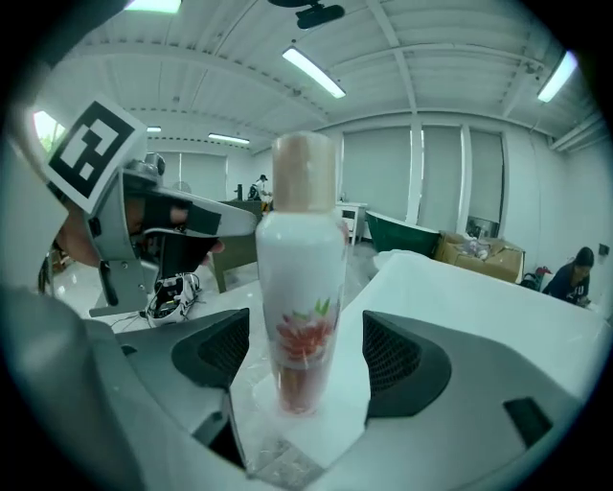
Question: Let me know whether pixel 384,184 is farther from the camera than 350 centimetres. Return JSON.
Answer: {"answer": false}

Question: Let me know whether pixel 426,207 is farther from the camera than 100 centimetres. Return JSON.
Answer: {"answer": true}

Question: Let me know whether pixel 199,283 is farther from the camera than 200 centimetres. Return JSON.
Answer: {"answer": false}

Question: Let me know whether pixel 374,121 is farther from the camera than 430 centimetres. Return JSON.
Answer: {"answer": false}

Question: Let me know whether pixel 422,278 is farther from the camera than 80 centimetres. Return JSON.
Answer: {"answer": false}

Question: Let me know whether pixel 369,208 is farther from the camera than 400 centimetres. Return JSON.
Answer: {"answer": false}

